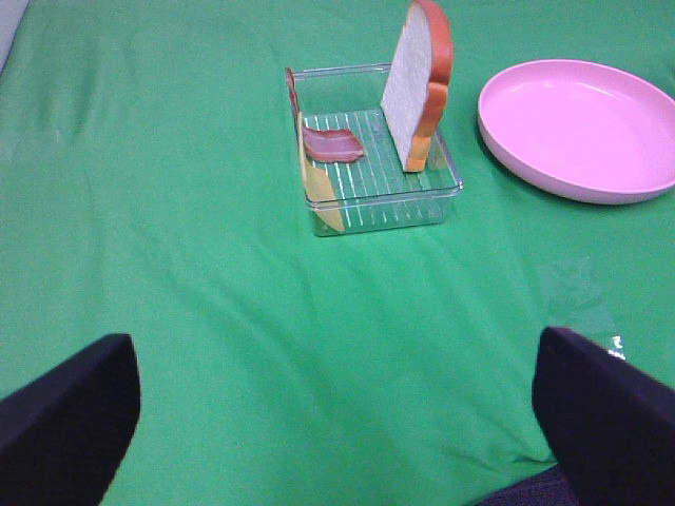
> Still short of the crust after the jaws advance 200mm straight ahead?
yes
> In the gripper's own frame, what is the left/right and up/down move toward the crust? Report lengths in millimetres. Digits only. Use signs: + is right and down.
+91, -77
